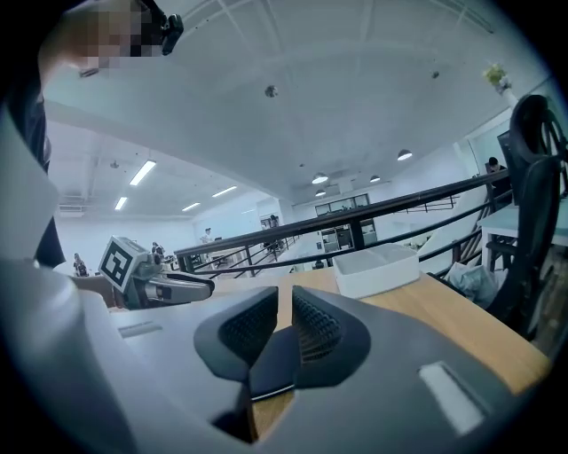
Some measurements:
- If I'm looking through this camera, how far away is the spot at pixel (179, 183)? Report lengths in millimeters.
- 4082 mm or so.
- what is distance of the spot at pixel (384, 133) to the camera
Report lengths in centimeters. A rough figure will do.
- Its depth is about 360 cm.
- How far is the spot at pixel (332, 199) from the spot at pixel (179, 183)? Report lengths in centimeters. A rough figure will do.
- About 697 cm apart.
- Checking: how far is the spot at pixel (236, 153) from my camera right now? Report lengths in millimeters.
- About 2443 mm.
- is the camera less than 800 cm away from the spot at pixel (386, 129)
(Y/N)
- Y
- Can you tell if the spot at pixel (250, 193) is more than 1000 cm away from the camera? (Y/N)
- N
